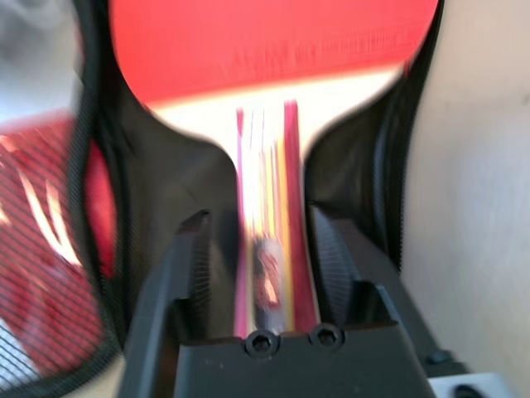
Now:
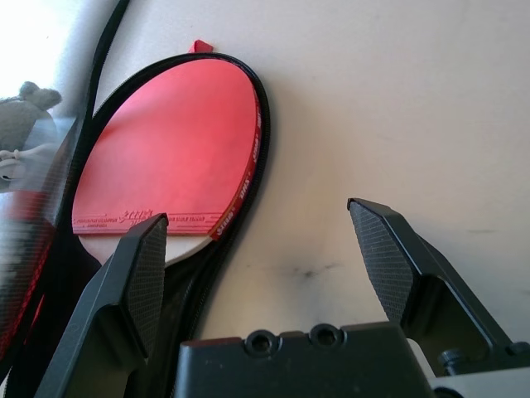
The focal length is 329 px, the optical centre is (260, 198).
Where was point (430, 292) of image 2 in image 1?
on the gripper
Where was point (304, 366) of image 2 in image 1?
on the gripper
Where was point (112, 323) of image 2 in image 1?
on the gripper
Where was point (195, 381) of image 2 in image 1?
on the gripper
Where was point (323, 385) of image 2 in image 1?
on the gripper
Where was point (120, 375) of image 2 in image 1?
on the gripper
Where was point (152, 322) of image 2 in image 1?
on the gripper
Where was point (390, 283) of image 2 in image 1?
on the gripper
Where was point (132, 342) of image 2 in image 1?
on the gripper
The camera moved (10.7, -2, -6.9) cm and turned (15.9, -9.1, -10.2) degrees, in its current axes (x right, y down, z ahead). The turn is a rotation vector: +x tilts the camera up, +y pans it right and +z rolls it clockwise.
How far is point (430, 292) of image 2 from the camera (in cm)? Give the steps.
In image 1: it moves with the camera, so can't triangulate
Depth ≈ 8.4 cm
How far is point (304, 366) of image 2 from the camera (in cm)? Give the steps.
In image 1: it moves with the camera, so can't triangulate
Depth ≈ 5.8 cm
